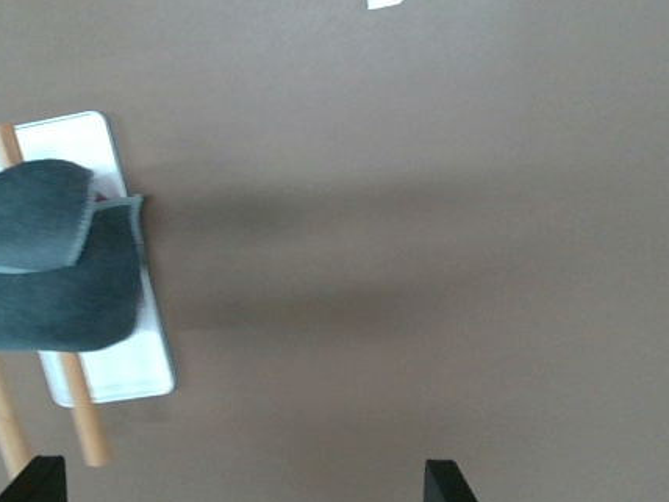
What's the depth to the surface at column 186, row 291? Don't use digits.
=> forty-nine centimetres
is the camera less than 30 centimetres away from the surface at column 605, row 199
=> no
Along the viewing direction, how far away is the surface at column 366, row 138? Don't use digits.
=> forty-six centimetres
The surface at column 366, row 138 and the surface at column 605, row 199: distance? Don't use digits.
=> nineteen centimetres
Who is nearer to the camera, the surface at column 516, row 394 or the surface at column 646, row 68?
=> the surface at column 646, row 68
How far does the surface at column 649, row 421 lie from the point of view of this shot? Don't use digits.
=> fifty-three centimetres
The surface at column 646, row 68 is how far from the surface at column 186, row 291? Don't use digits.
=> thirty-nine centimetres
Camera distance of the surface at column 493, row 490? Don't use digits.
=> fifty-five centimetres
